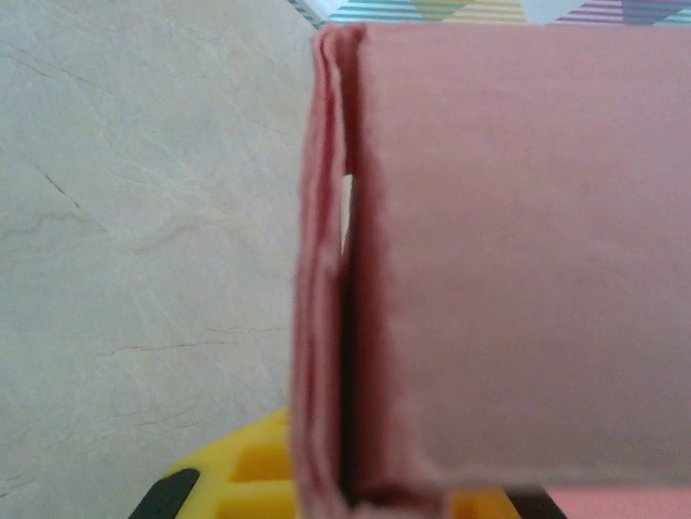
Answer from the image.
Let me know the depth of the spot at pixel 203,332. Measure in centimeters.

About 21.5 cm.

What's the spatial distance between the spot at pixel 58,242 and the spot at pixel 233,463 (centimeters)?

About 14.9 cm.

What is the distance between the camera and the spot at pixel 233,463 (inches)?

About 2.5 in.

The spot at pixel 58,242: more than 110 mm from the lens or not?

Yes.

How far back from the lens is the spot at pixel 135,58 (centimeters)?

About 22.7 cm.

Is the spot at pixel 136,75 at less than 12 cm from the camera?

No.

